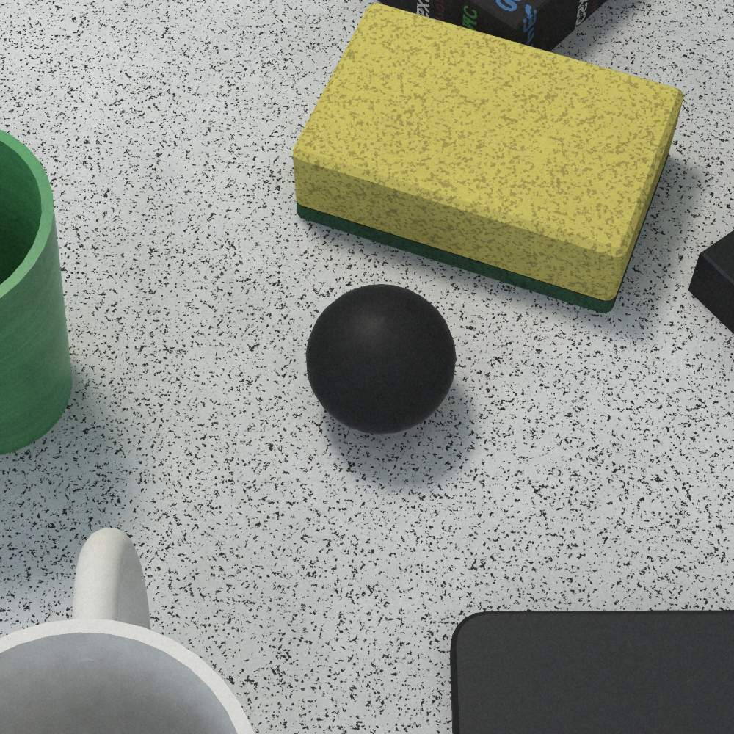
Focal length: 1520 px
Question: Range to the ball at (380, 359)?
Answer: Maybe 0.413 meters.

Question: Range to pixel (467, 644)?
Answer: Maybe 0.405 meters.

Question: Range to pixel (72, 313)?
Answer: Maybe 0.469 meters.

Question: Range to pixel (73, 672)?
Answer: Maybe 0.332 meters.

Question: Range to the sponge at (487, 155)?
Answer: Maybe 0.457 meters.

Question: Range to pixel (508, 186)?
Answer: Maybe 0.451 meters.

